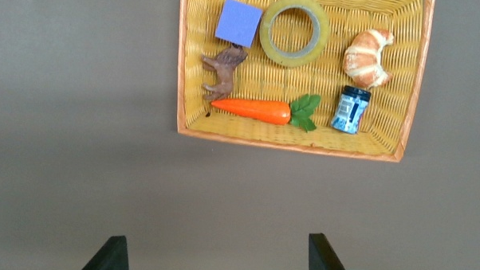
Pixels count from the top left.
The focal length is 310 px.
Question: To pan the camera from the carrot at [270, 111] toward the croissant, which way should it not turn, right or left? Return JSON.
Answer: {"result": "left"}

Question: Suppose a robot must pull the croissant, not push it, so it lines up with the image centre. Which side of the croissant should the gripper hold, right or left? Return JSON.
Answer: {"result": "left"}

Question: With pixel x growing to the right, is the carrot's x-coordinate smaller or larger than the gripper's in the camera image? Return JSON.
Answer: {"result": "larger"}

